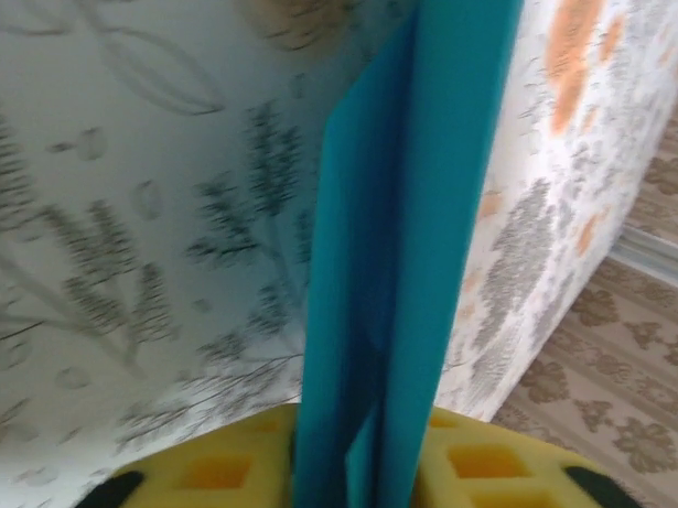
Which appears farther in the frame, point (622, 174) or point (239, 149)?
point (622, 174)

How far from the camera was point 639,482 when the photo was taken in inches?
20.20

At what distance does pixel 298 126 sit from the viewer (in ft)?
0.299

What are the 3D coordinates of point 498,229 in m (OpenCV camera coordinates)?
(0.080, -0.012, 0.215)

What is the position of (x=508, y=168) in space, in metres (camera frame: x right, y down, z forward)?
(0.074, -0.038, 0.187)

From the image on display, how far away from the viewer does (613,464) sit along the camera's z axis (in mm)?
530

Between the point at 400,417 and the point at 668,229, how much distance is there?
718 mm

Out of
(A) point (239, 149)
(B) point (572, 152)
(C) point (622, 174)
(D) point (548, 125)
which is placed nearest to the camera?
(A) point (239, 149)

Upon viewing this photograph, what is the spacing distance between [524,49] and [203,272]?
0.132 metres

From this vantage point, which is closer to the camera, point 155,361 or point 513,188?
point 155,361

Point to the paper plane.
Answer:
(398,269)

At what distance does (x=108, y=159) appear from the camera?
67 millimetres

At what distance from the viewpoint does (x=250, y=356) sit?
0.117m

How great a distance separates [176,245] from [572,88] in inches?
7.74

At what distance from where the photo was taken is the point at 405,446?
6.4cm

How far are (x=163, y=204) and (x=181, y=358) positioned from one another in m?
0.039

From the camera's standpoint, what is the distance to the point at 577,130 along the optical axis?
23.5cm

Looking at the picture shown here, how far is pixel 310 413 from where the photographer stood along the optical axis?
0.066 m
